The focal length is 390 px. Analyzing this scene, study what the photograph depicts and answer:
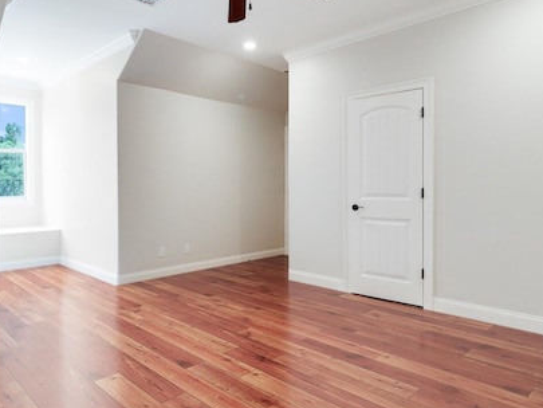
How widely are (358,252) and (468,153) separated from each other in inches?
58.4

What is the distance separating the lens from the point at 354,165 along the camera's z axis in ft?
14.9

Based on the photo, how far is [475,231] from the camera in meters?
3.80

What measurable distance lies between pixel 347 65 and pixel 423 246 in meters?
2.14

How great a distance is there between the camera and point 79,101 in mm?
5238

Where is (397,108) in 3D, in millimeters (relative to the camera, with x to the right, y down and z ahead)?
(1271, -998, 4227)

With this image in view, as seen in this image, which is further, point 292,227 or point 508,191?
point 292,227

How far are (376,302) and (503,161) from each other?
178cm

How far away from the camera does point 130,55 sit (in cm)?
427

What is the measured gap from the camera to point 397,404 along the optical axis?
2.30 metres

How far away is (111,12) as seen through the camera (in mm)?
3658

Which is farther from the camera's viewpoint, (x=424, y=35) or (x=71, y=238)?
(x=71, y=238)

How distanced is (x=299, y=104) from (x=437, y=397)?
11.6ft

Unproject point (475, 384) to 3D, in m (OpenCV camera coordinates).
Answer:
(1.21, 1.09, 2.60)

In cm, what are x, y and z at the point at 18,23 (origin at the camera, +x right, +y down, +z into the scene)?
(-267, -190, 374)

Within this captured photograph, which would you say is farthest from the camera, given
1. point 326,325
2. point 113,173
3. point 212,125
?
point 212,125

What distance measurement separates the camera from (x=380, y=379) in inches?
102

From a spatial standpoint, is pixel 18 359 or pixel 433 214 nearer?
pixel 18 359

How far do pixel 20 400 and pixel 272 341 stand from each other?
5.75 feet

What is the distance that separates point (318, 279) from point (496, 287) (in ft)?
5.95

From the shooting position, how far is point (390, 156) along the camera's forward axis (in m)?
4.29

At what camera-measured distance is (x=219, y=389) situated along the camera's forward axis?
2.32 meters

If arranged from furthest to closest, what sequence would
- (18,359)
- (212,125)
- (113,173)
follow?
(212,125) → (113,173) → (18,359)
